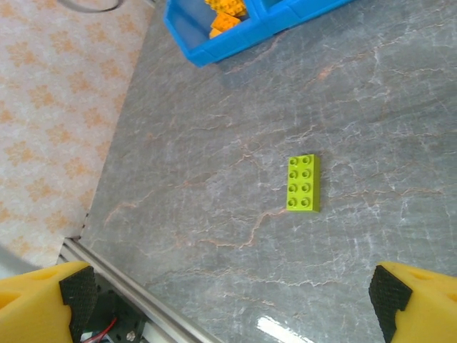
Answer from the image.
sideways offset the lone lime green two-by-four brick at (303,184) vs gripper Probably 8.0 cm right.
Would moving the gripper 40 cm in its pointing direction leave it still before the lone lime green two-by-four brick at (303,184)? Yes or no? no
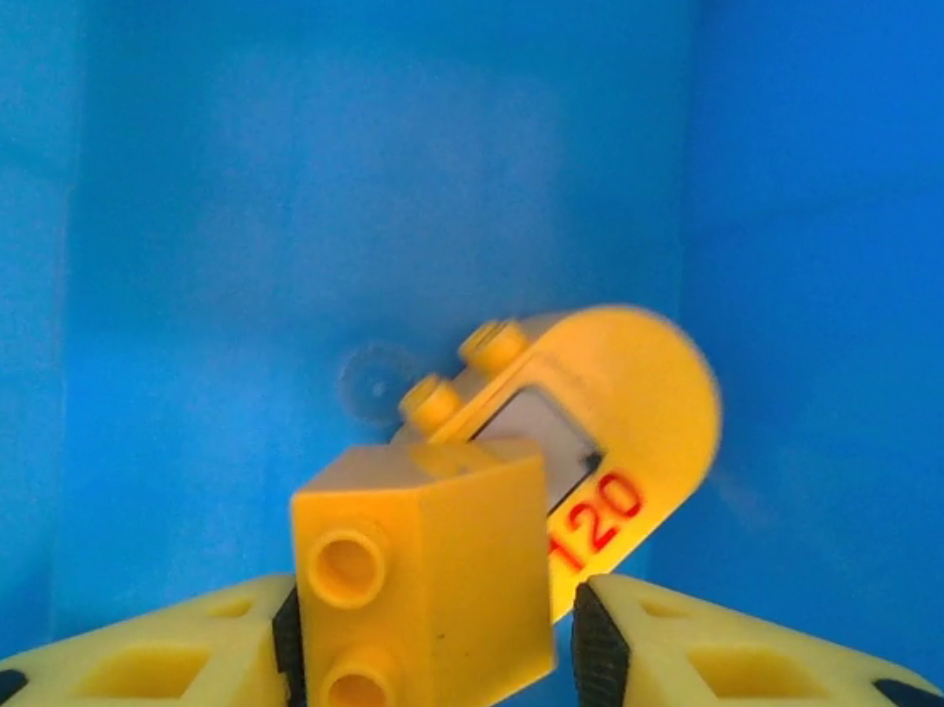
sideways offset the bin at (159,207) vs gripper Probably 5.8 cm left.
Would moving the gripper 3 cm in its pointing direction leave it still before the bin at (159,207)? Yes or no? yes
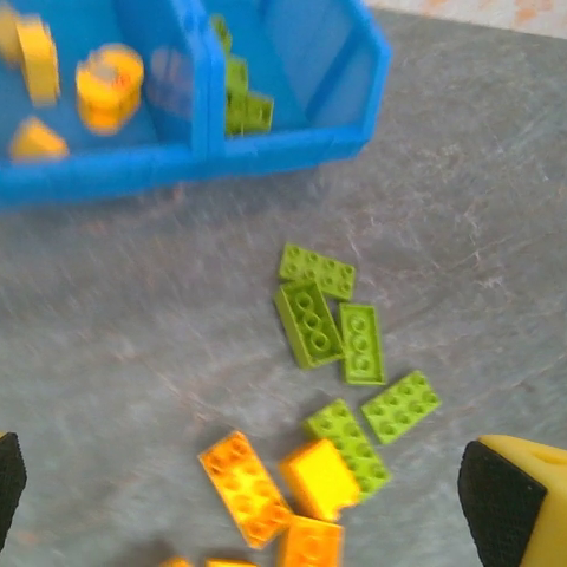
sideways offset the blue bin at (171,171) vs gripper Probably 5.3 cm left.
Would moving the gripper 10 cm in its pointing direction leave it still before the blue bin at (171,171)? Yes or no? yes
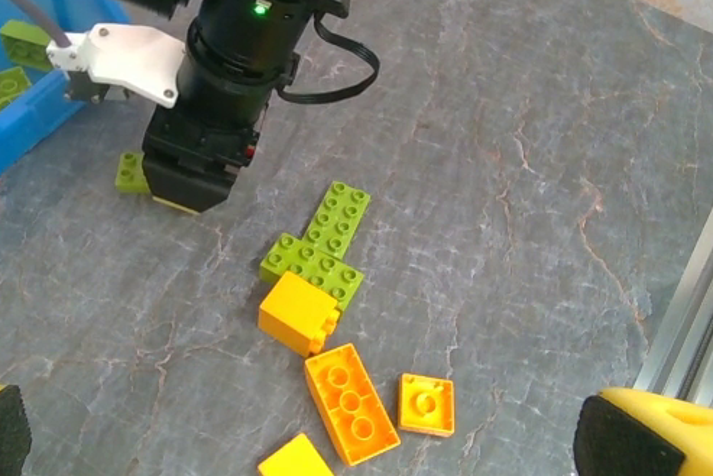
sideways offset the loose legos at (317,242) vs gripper Probably 1.0 cm right.
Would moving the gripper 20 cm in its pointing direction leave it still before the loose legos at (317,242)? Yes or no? yes
